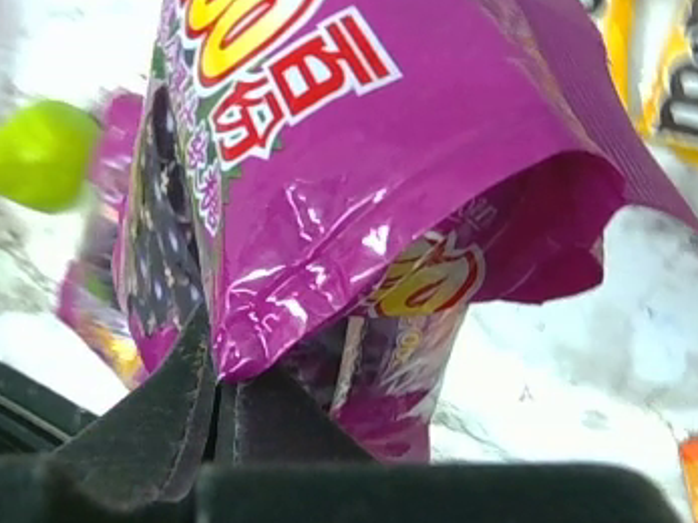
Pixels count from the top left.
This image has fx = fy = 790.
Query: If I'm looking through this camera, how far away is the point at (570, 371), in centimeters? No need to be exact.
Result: 34 centimeters
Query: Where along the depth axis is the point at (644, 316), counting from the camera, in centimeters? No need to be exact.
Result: 33 centimeters
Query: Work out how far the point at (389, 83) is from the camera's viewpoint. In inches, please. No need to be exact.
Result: 4 inches
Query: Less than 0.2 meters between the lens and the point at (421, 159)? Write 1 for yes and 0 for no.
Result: 1
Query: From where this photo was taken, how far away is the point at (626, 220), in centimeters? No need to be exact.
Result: 33 centimeters
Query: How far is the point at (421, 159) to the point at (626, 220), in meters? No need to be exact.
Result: 0.25 meters
